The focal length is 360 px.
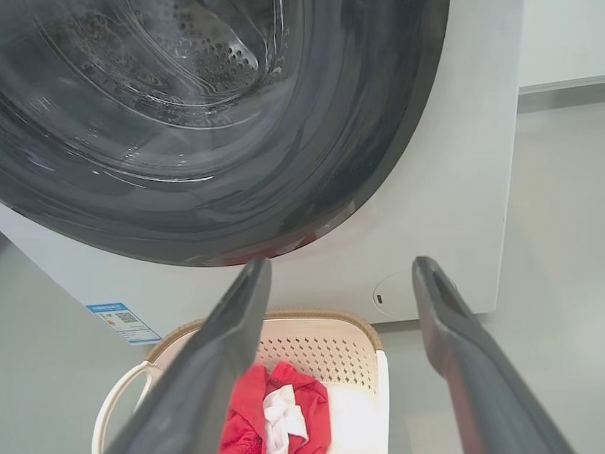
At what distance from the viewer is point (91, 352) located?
73.8 centimetres

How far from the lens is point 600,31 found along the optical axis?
0.749 meters

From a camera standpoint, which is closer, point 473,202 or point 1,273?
point 473,202

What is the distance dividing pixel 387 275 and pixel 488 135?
203 mm

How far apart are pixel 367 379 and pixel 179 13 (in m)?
0.435

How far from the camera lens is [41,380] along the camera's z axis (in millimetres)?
721

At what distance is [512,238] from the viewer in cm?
60.3

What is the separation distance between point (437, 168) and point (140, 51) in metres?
0.299

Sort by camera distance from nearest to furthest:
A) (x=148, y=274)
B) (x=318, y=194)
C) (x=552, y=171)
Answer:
(x=318, y=194) → (x=148, y=274) → (x=552, y=171)

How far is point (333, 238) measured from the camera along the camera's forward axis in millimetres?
416

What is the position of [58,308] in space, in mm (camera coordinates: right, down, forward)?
(-558, 190, 889)

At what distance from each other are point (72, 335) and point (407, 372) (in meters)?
0.703

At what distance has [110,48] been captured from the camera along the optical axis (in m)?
0.369

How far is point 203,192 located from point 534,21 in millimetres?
845

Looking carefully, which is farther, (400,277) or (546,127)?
(546,127)

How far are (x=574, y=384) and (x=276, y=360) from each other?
0.382 meters

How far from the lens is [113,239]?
16.48 inches

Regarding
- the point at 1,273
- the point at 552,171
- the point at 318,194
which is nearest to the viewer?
the point at 318,194

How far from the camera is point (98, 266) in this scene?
1.642 feet

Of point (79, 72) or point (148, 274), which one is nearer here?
point (79, 72)

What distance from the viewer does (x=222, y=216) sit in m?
0.384

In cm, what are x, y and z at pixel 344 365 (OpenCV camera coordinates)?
(5.4, 17.8, 44.7)

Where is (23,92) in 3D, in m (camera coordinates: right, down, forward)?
(-0.259, -0.125, 0.379)
